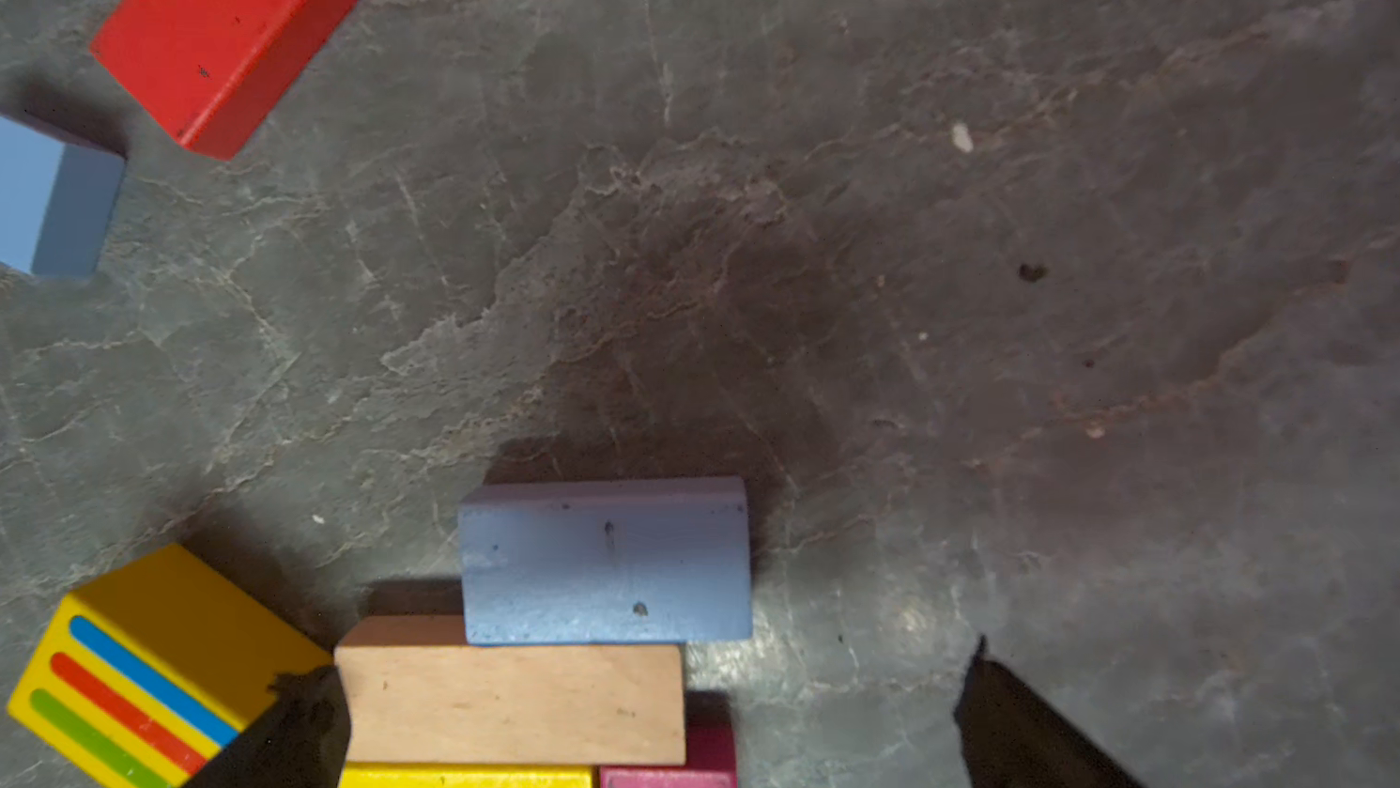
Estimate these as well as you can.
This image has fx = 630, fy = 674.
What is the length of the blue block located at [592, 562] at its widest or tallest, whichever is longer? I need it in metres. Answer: approximately 0.059m
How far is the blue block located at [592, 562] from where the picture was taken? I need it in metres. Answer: approximately 0.129m
